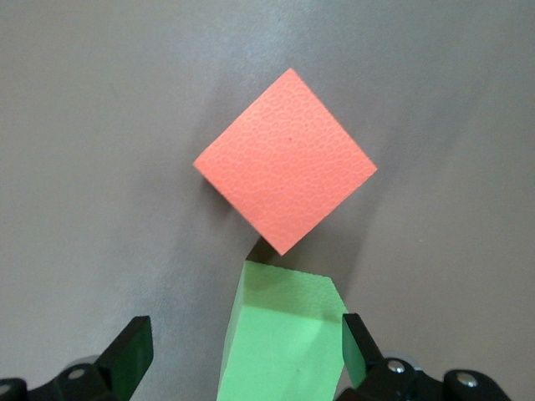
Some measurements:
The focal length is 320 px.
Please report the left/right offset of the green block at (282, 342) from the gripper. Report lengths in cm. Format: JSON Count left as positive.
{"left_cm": -1.7}

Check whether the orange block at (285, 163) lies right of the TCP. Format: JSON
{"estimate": true}

